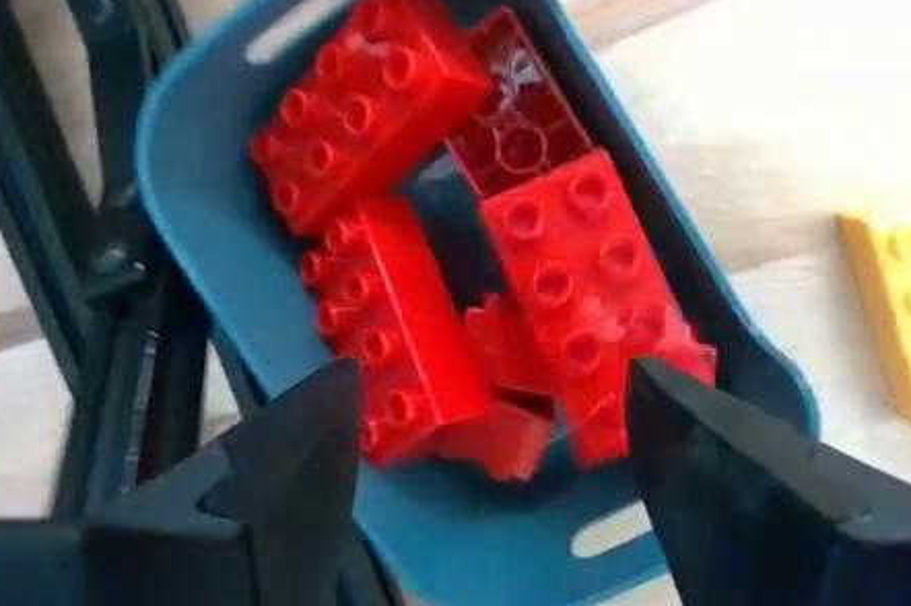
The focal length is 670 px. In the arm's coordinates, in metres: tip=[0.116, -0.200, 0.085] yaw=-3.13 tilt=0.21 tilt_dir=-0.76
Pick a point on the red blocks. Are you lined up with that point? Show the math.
Red blocks: pixel (555, 285)
Going straight down, the gripper lands at: (514, 316)
Offset right in the picture ≈ 0.009 m
Offset up in the picture ≈ 0.008 m
Picture right, in the arm's axes = (cos(yaw), sin(yaw)) = (cos(-3.13), sin(-3.13)) = (-1.000, -0.012)
Picture up, in the arm's axes = (-sin(yaw), cos(yaw)) = (0.012, -1.000)
Move = offset right × picture right + offset up × picture up = 0.009 × (-1.000, -0.012) + 0.008 × (0.012, -1.000) = (-0.009, -0.008) m
Goal = tip + move = (0.116, -0.200) + (-0.009, -0.008) = (0.107, -0.208) m
Length of the move = √((-0.009)² + (-0.008)²) = 0.012 m
Lined up (within 0.02 m)? 0.012 < 0.02, so yes
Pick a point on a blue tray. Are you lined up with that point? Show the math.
Blue tray: pixel (198, 207)
Going straight down, the gripper lands at: (514, 316)
Offset right in the picture ≈ -0.077 m
Offset up in the picture ≈ 0.024 m
Picture right, in the arm's axes = (cos(yaw), sin(yaw)) = (cos(-3.13), sin(-3.13)) = (-1.000, -0.012)
Picture up, in the arm's axes = (-sin(yaw), cos(yaw)) = (0.012, -1.000)
Move = offset right × picture right + offset up × picture up = -0.077 × (-1.000, -0.012) + 0.024 × (0.012, -1.000) = (0.077, -0.023) m
Goal = tip + move = (0.116, -0.200) + (0.077, -0.023) = (0.193, -0.223) m
Length of the move = √(0.077² + (-0.023)²) = 0.080 m
Lined up (within 0.02 m)? 0.080 ≥ 0.02, so no
